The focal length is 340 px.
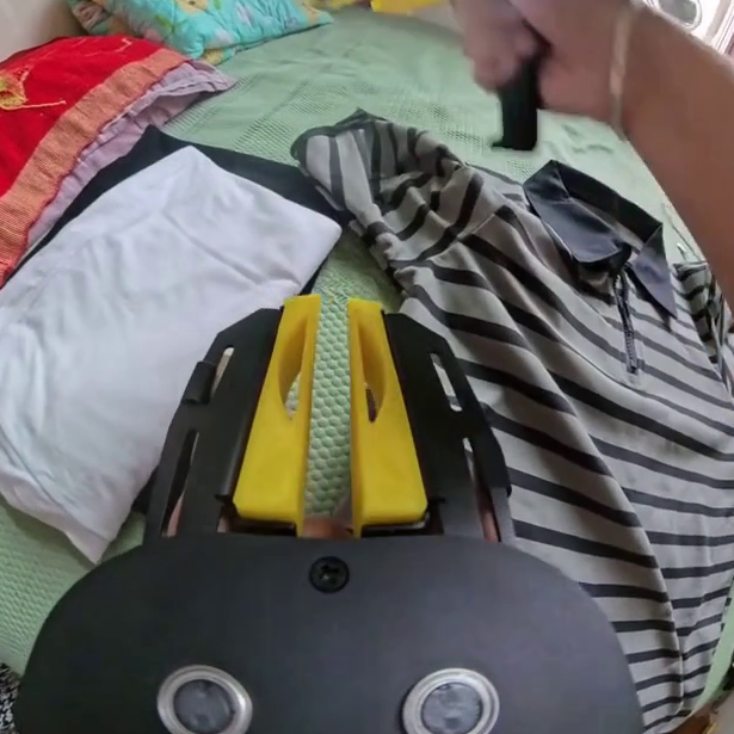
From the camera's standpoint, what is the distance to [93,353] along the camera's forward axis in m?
0.18

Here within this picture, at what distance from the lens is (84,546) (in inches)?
6.06

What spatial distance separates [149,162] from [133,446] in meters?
0.29

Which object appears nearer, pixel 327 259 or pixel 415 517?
pixel 415 517

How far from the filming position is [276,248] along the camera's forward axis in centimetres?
25.1

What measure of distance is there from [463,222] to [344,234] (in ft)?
0.37

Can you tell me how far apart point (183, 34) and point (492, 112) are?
1.921 ft

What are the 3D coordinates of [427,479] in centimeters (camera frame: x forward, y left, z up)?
(7.4, -1.4, -2.5)

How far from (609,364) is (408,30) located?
1122mm

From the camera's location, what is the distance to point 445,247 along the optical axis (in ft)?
0.94

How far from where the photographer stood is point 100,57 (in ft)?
0.75

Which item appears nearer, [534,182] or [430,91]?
[534,182]

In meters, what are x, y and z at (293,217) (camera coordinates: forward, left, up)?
(0.267, 0.063, 0.129)

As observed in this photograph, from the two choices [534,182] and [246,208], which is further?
[534,182]

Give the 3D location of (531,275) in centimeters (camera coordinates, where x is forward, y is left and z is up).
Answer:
(28.4, -15.4, 8.0)

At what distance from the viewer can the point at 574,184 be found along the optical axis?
36.7 centimetres

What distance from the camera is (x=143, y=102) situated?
28.2cm

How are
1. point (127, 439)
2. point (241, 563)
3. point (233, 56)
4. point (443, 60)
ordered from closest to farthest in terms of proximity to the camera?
point (241, 563) < point (127, 439) < point (233, 56) < point (443, 60)

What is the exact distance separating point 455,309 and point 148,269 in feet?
0.82

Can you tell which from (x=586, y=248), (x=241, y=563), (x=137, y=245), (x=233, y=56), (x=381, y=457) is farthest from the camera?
(x=233, y=56)

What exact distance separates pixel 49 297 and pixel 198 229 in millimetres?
137

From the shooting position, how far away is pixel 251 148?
1.118 ft

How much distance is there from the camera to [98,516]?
15.3cm
